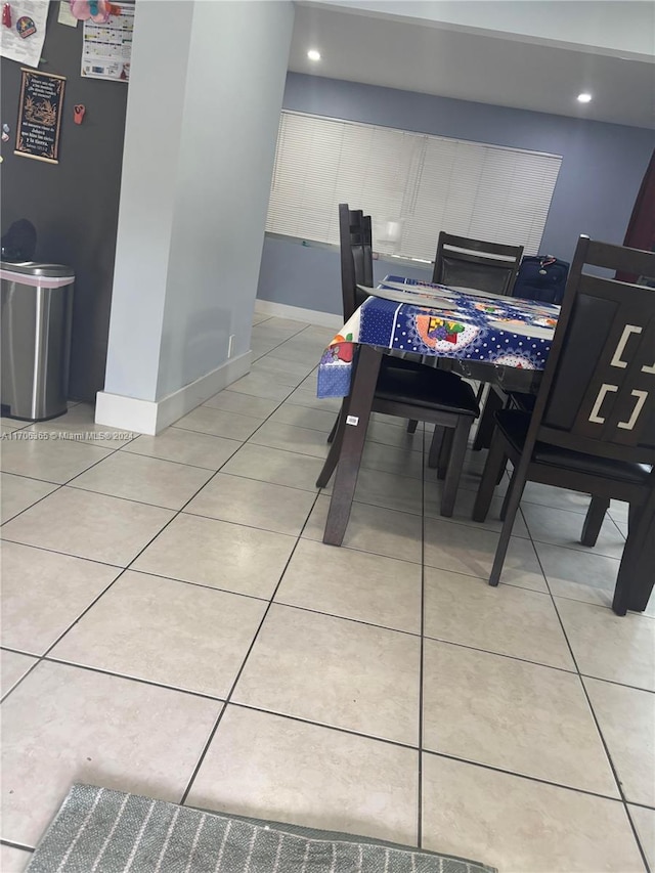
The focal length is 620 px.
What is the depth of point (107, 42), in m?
2.424
